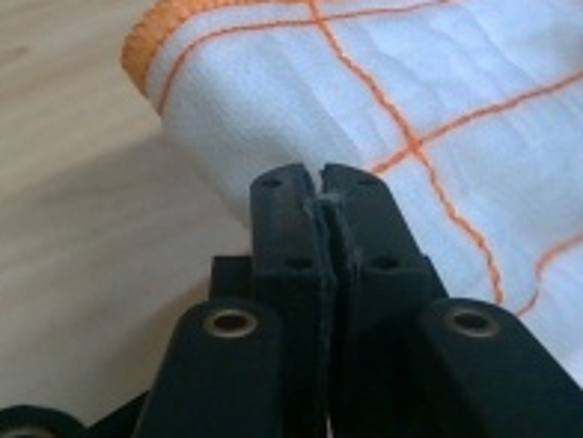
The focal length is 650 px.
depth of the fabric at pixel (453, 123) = 0.129 meters.
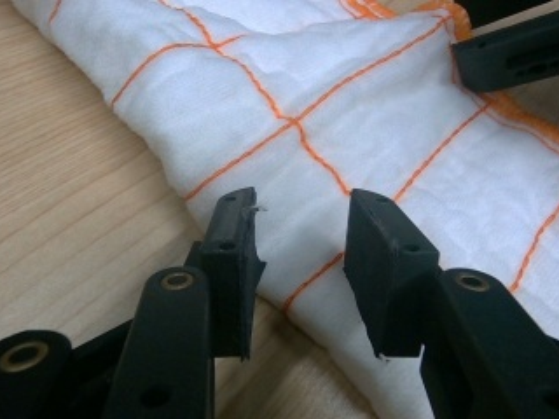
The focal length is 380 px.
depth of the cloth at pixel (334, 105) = 0.131 meters.
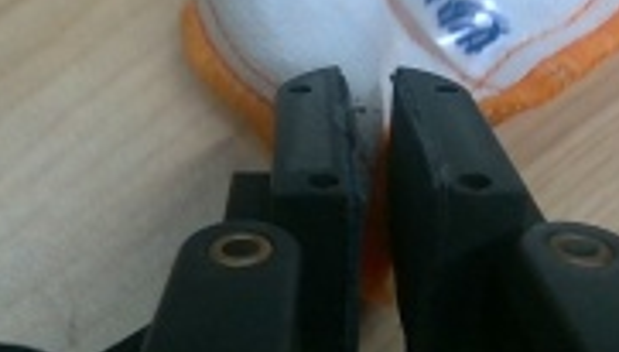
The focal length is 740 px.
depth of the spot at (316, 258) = 0.077 meters.
